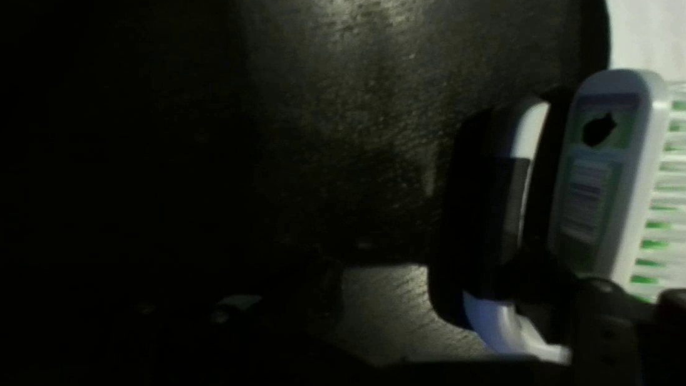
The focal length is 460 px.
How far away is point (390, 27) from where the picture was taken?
142 mm

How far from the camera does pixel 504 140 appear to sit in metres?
0.146

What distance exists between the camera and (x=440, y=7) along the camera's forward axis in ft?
0.485

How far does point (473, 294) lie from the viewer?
5.86 inches

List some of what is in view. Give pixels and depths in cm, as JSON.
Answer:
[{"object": "green label", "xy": [596, 178], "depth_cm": 14.6}]

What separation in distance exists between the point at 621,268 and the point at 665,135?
4.0 cm

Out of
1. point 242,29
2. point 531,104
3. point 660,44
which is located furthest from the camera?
point 660,44

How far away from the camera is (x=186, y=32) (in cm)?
12.1

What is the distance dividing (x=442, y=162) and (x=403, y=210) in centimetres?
2.1

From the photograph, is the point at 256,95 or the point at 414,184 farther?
the point at 414,184

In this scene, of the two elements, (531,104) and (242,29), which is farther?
(531,104)

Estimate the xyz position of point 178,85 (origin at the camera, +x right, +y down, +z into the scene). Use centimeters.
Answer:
(-4.4, -2.9, 12.2)

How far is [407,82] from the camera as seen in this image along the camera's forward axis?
5.80 inches

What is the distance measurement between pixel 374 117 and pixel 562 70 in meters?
0.077

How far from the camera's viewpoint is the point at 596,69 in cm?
17.6

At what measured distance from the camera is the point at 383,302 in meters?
0.156

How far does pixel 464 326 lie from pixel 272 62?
0.116m

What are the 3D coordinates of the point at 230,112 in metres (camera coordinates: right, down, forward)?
(-0.031, -0.022, 0.128)
